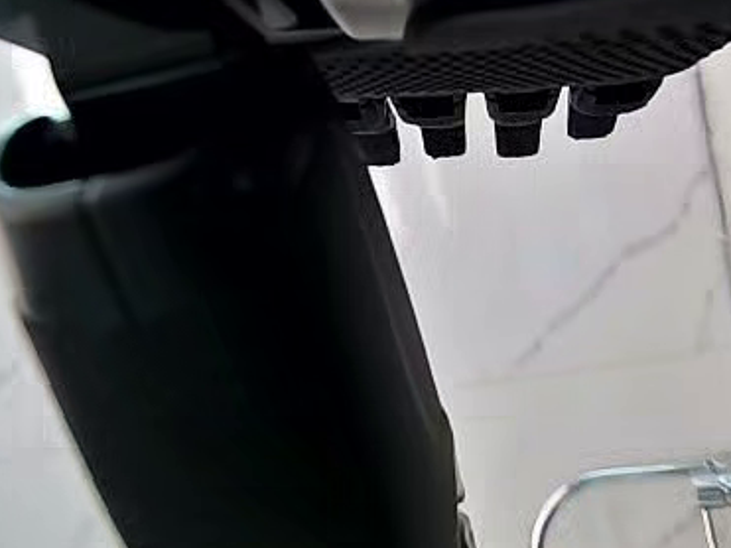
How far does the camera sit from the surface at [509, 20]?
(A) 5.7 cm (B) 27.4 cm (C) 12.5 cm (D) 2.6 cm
(A)
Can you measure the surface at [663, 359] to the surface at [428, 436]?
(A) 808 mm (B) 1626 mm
(A)
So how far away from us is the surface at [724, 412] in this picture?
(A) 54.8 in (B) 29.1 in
(B)
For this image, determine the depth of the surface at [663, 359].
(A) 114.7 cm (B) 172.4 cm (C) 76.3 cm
(C)
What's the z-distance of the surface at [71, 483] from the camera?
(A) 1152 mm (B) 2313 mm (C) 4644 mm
(A)
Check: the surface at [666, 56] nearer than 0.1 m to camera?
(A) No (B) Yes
(B)
